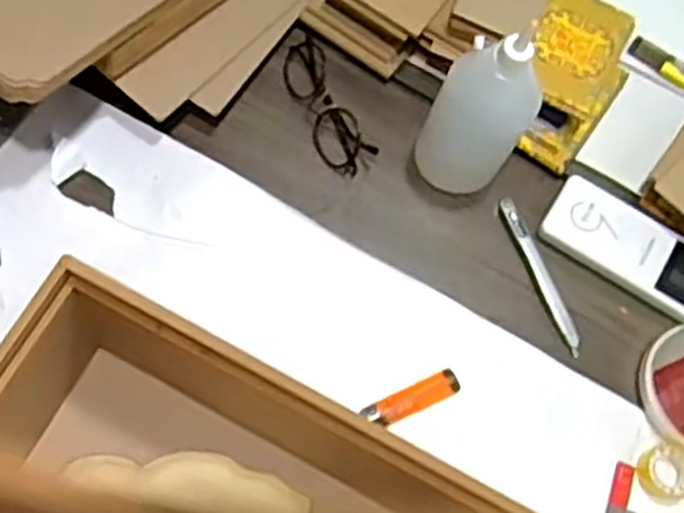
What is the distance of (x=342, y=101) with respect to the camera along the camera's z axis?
2.486 feet

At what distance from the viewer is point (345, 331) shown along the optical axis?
2.301 feet

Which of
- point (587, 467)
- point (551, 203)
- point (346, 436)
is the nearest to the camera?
point (346, 436)

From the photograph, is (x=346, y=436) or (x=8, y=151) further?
(x=8, y=151)

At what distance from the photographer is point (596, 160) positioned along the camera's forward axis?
766 millimetres

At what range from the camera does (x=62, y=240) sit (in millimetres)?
675

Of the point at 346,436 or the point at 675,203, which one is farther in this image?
the point at 675,203

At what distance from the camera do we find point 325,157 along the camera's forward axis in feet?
2.44

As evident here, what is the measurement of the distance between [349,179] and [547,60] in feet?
0.65

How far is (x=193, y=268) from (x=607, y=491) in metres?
0.37

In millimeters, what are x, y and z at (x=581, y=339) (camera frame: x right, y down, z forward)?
(197, 69, 707)

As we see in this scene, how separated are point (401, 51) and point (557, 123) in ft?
0.51

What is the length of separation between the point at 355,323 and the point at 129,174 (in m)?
0.23

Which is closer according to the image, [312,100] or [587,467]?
[587,467]

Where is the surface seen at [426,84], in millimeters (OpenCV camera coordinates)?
(77, -159, 784)

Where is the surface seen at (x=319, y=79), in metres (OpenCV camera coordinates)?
(-0.021, -0.157, 0.748)

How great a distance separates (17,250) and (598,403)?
486 mm

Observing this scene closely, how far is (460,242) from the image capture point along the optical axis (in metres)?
0.73

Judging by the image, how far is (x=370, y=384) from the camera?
0.68 meters

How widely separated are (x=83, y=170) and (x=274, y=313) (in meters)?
0.20

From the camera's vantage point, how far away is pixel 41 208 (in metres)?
0.68

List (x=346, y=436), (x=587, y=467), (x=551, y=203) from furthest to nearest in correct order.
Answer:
(x=551, y=203)
(x=587, y=467)
(x=346, y=436)

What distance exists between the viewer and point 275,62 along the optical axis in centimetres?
76.1
